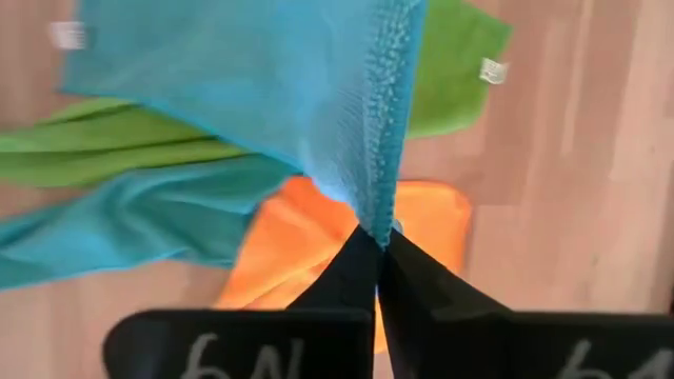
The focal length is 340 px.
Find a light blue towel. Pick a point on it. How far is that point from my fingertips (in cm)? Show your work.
Where the fingertips would meet: pixel (366, 247), depth ≈ 10.9 cm
Light blue towel: pixel (172, 212), depth ≈ 29.1 cm
Forward = object depth - fingertip depth = 29.1 - 10.9 = 18.2 cm
Right of the fingertips ≈ -14.8 cm
Down from the fingertips ≈ 0.1 cm
Distance = sqrt(forward^2 + right^2 + down^2) = sqrt(18.2^2 + (-14.8)^2 + 0.1^2) = 23.5 cm
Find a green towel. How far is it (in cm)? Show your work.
Position in the image: (108, 137)
Edge pixels: (109, 99), (123, 171)
Size in the image = sqrt((123 - 109)^2 + (171 - 99)^2) = 73 px
Physical size ≈ 6.3 cm
Depth = focal length * physical size / size in the image = 340 * 6.3 / 73 = 29.3 cm
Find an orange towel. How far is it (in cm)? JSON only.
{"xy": [305, 224], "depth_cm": 29.4}
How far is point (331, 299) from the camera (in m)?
0.063
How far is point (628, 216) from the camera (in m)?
0.367
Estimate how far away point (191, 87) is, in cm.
27.8
